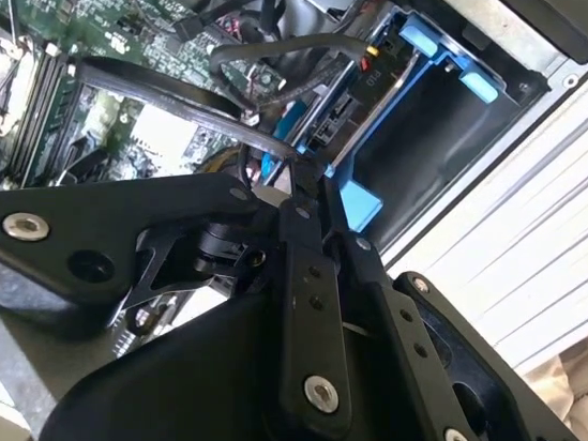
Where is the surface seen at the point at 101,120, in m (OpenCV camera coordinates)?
(-0.164, -0.085, 0.356)

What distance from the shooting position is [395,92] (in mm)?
190

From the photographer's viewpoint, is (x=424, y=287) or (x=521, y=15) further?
(x=521, y=15)

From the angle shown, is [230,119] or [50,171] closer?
[230,119]

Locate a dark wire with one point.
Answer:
(273, 141)

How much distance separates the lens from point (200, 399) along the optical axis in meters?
0.063

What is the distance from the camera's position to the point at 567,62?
0.153 m

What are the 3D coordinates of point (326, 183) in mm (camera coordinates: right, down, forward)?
(11, -13, 145)

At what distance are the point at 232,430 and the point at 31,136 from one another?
1.272 feet

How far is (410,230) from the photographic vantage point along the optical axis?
0.202 meters

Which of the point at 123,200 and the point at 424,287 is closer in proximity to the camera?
the point at 123,200

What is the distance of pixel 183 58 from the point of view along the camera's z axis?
320 mm

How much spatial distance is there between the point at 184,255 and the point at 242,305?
25mm

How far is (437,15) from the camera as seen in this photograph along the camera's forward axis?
0.167 meters

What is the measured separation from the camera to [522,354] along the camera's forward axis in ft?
1.464

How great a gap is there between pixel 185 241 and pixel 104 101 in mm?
297

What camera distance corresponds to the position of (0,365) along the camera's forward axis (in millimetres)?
67

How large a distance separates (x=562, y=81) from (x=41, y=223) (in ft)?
0.579
